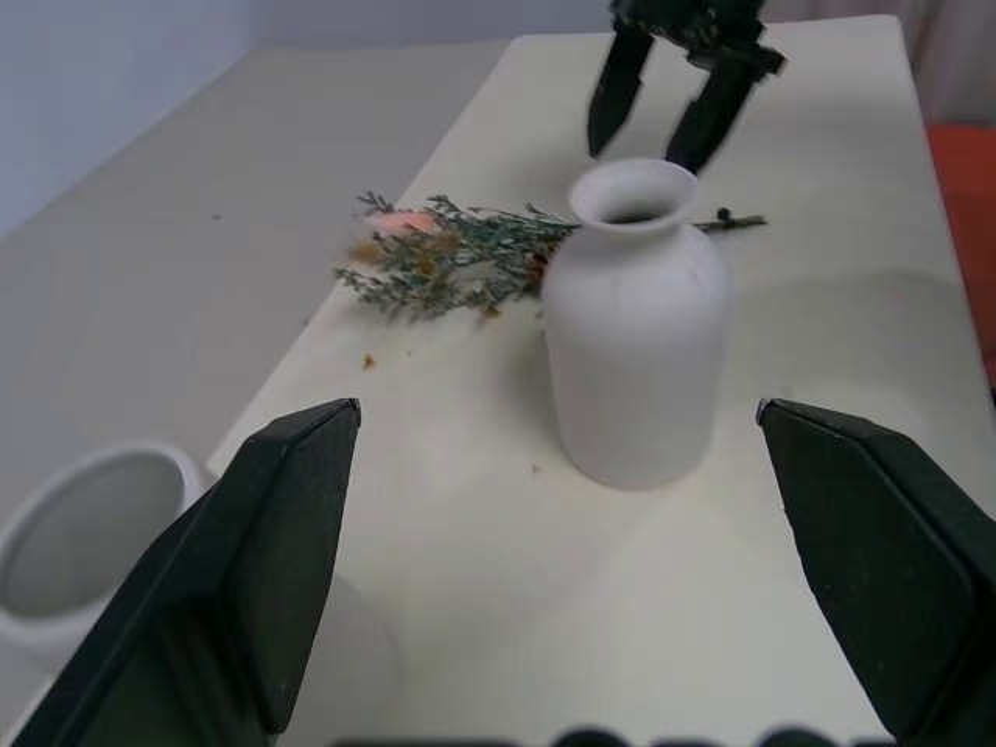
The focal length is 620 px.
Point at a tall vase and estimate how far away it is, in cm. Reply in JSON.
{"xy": [638, 287], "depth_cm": 21.5}
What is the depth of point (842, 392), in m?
0.294
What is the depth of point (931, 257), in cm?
34.5
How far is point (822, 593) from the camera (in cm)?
8.5
